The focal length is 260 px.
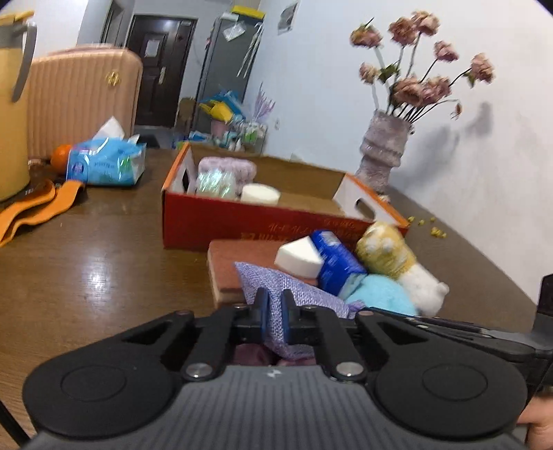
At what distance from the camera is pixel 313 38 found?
1.432m

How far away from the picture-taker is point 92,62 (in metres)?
0.319

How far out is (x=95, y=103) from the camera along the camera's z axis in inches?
14.47

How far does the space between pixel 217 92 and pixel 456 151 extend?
2.728 meters

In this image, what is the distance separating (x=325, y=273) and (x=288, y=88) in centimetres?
190.9

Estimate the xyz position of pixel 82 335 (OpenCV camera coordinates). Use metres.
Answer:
(-0.155, 0.084, 0.152)

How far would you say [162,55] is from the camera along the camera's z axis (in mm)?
3387

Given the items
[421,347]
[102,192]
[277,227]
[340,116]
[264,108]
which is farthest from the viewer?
[264,108]

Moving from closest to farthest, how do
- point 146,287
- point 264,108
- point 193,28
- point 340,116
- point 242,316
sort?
1. point 242,316
2. point 146,287
3. point 340,116
4. point 264,108
5. point 193,28

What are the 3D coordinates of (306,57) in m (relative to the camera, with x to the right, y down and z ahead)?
(0.216, -1.227, 1.532)

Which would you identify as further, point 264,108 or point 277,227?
point 264,108

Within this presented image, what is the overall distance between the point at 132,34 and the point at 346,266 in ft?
16.425

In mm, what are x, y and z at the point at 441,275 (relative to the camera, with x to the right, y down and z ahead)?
(297, 80, 390)

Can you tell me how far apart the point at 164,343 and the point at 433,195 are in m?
0.903

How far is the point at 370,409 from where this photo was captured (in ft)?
0.141

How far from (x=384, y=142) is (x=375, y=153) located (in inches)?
1.63

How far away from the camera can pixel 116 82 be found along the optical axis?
1.200 feet

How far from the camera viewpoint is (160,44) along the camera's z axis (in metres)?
3.249

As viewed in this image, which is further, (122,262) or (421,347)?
(122,262)

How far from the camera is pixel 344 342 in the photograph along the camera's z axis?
7.3 centimetres

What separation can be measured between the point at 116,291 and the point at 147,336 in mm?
165

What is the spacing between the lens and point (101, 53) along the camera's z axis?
0.323 metres

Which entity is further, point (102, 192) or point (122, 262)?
point (102, 192)
